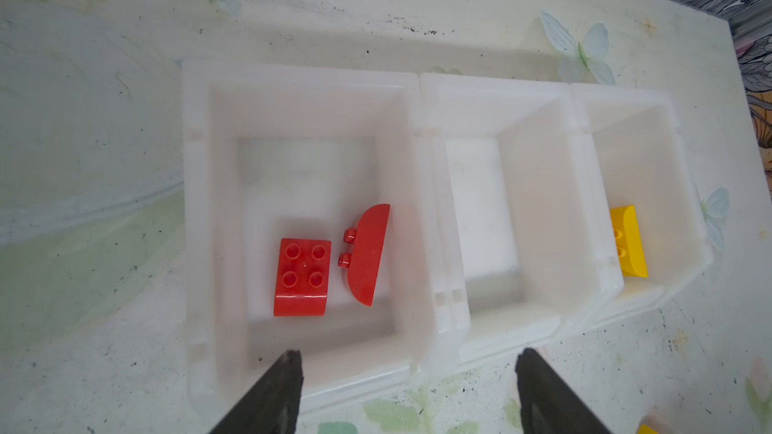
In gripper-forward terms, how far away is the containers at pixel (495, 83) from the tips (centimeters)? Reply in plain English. About 15.1 cm.
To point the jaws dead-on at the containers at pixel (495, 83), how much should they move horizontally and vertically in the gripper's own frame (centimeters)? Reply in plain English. Move 5.5 cm right and 5.9 cm up.
